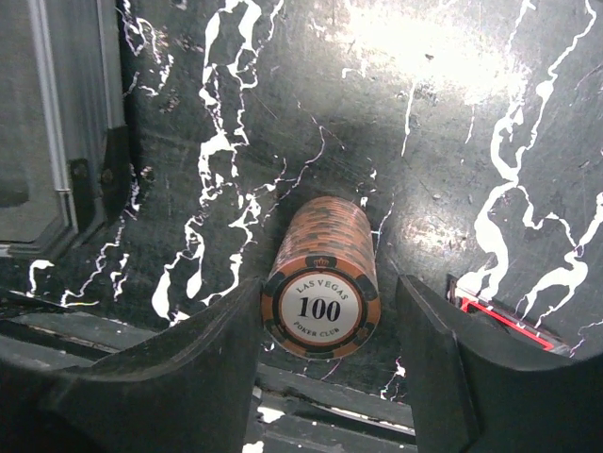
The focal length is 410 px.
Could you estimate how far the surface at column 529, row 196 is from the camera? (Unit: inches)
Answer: ~7.2 in
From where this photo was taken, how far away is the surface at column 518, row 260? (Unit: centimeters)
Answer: ~19.3 cm
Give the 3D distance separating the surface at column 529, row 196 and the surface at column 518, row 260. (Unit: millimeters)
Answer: ~32 mm
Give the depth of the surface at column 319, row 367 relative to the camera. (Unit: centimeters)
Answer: ~22.2 cm
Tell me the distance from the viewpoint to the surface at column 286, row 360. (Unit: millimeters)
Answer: ~223 mm
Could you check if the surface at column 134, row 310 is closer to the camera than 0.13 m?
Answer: no
